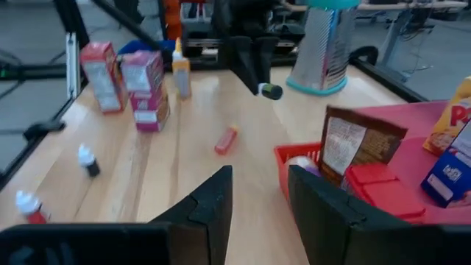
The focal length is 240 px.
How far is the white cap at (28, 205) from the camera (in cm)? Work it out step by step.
Actual span: about 2.3 cm
Opposite edges: (28, 193), (28, 213)
Span in pixels = 213 - 193 = 20 px
Depth = focal length * actual span / span in pixels = 240 * 2.3 / 20 = 27.6 cm
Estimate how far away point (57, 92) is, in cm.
63.2
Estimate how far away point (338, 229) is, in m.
0.063
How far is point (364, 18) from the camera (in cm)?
474.0
